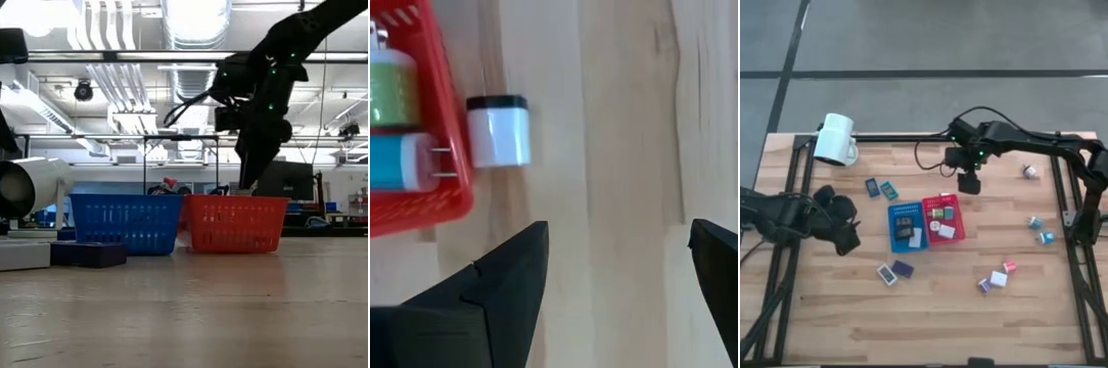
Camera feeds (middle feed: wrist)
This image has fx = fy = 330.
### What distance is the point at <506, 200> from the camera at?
Somewhere near 20.1 centimetres.

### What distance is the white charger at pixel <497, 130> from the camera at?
Looks like 16.9 centimetres.

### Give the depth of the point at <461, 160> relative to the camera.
About 15.3 centimetres from the camera.

